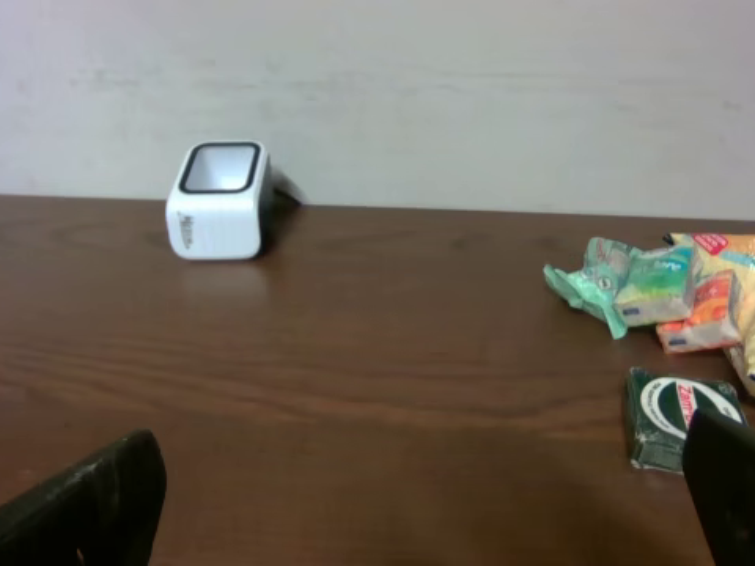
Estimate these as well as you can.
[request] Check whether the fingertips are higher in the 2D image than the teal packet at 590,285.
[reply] No.
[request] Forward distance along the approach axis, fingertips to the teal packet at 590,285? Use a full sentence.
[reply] In the gripper's forward direction, the gap from the tips to the teal packet at 590,285 measures 31.0 centimetres.
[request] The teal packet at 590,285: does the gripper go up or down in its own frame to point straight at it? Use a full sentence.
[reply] In the tool frame, the vertical direction toward the teal packet at 590,285 is down.
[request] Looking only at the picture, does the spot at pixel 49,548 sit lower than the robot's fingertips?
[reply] Yes.
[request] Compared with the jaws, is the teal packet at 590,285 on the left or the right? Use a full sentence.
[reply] For alignment with the teal packet at 590,285, the direction of travel is right.
